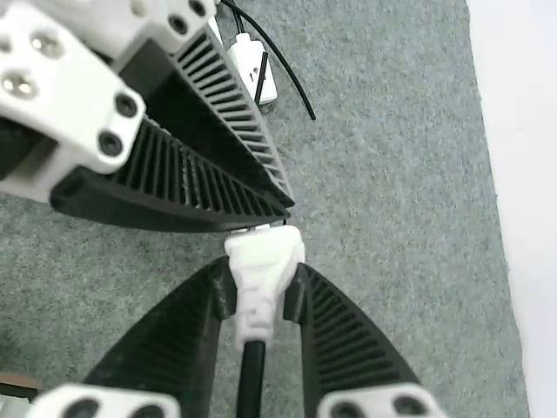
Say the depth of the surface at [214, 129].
about 13 cm
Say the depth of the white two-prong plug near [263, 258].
about 13 cm
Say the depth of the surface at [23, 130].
about 7 cm
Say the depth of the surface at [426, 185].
about 44 cm
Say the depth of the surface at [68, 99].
about 8 cm
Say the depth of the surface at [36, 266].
about 27 cm
